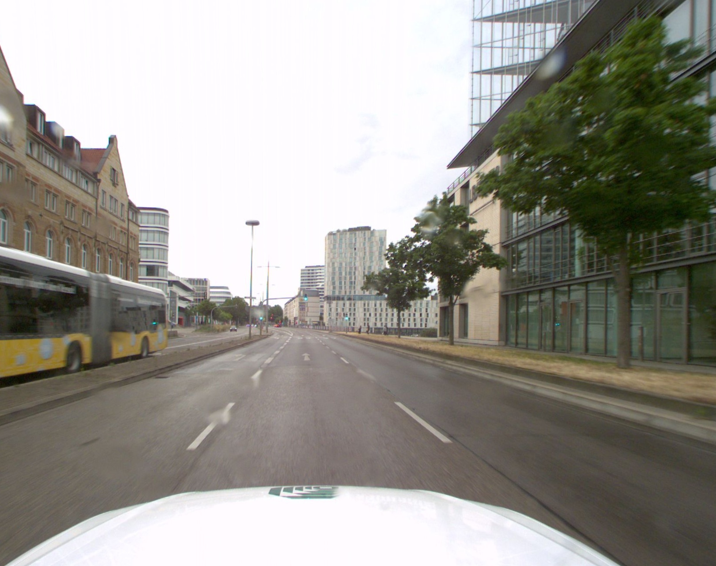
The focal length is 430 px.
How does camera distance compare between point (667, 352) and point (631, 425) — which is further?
point (667, 352)

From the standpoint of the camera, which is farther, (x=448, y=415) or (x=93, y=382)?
(x=93, y=382)

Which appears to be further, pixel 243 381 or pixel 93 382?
pixel 243 381

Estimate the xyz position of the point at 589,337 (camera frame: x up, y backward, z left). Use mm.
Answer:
(-3002, -24751, -12061)

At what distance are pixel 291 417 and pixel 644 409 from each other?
5.53m

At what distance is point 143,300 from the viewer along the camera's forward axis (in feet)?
57.6

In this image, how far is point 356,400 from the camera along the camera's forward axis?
8.66m

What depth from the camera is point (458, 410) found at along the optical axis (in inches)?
308

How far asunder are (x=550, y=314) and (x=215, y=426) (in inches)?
1118

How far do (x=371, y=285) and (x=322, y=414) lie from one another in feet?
122

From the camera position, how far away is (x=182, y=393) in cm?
913

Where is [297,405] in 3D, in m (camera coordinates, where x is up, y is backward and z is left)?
(-2.33, -8.02, 1.21)

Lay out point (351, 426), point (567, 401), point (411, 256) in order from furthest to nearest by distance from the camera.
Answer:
point (411, 256) → point (567, 401) → point (351, 426)

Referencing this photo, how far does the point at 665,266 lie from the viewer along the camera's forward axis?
65.2 feet

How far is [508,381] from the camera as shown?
11329mm

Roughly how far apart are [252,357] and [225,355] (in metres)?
2.77

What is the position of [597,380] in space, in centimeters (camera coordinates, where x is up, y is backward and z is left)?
(-194, -906, -462)

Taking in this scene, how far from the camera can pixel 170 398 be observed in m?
8.47

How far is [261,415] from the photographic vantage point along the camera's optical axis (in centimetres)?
702

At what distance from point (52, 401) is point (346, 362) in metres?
12.3

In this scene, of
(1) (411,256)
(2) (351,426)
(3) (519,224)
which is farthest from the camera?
(3) (519,224)

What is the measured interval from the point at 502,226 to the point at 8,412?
109ft

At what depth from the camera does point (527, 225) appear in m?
31.3
